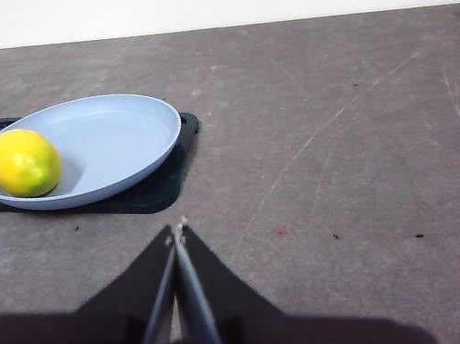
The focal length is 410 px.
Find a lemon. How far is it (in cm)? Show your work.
Location: (25, 162)
Opposite edges: (24, 129), (24, 196)
Size in the image = 196 - 129 = 67 px
True size ≈ 5.8 cm
Depth = focal length · true size / size in the image = 410 · 5.8 / 67 = 35.5 cm
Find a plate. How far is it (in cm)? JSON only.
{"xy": [113, 139], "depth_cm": 42.6}
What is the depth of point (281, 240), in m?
0.292
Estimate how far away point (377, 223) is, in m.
0.292
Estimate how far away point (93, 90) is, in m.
0.581
